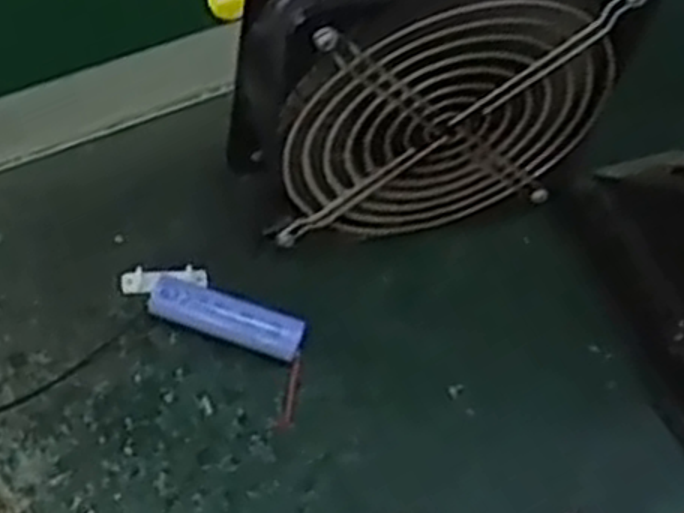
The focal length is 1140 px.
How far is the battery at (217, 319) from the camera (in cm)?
48.6
